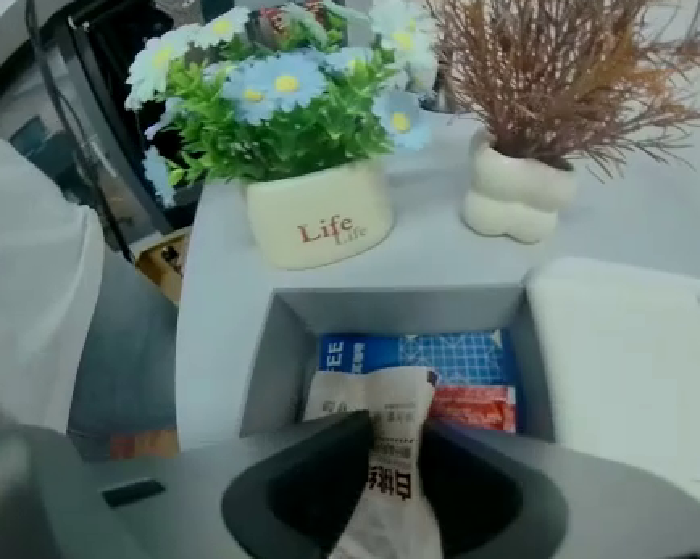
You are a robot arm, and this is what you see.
Give the depth of the point at column 291, row 229 relative to the camera. Report lengths in cm. Number only.
=> 17.4
the depth at the point at column 345, row 110 in cm? Number only.
=> 11.3
which is deeper the point at column 405, row 124 or the point at column 302, row 268
=> point at column 302, row 268
How far from the camera would you say the point at column 379, row 140 is in cm? Number only.
=> 12.3
Distance, the point at column 262, row 448 to the point at column 405, row 124 in cm? Number only.
=> 15.5
Need depth of the point at column 262, row 448 from the camera. Report lengths in cm. Number only.
=> 7.0
What's the spatial distance between the point at column 302, row 268 and the point at column 379, row 140 in cm? Number only.
=> 11.6
Give the depth of the point at column 408, row 176 relative to the camera. Report lengths in cm. Number only.
=> 27.8
